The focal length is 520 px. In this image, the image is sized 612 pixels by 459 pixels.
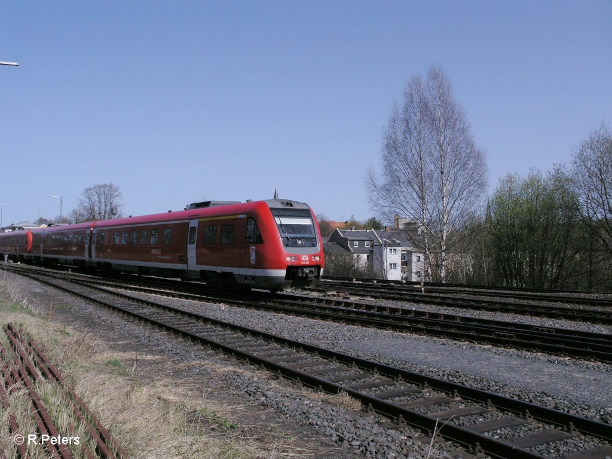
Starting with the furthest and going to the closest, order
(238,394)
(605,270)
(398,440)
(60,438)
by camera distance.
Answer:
1. (605,270)
2. (238,394)
3. (398,440)
4. (60,438)

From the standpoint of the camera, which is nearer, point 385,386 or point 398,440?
point 398,440

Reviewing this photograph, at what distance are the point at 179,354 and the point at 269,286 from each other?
6.75 meters

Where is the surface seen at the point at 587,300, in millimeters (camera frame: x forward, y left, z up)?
(16016, -8666, -2196)

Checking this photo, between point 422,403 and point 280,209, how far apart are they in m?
10.8

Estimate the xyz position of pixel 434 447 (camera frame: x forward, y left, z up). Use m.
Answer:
(4.70, -1.16, -1.97)

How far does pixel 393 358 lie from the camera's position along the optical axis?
864 centimetres

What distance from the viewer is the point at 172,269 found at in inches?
832

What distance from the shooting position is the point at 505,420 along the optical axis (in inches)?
212

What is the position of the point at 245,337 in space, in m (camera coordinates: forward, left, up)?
(10.36, 1.21, -2.15)

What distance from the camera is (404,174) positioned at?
1270 inches

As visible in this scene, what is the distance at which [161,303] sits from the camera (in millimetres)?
16406

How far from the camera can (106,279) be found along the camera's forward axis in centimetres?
2705

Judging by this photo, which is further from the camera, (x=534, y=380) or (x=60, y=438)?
(x=534, y=380)

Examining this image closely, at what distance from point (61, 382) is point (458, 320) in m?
9.25

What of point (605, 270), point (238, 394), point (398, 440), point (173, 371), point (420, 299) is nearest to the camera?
point (398, 440)

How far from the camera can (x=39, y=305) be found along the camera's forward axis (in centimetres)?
1627

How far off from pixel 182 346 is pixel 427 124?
26.0m

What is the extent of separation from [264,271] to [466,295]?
26.6 ft

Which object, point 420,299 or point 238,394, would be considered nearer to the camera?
point 238,394

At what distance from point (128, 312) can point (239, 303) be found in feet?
11.3

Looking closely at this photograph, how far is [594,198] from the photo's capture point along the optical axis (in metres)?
31.3

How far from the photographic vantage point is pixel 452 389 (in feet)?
20.7
